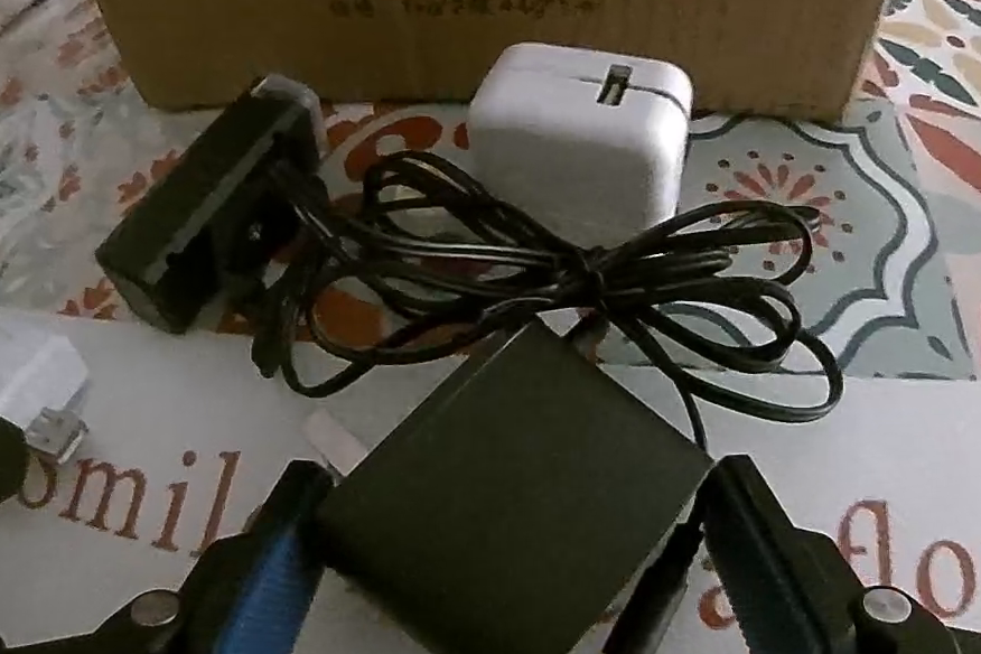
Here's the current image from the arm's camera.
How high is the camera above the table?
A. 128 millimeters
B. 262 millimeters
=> A
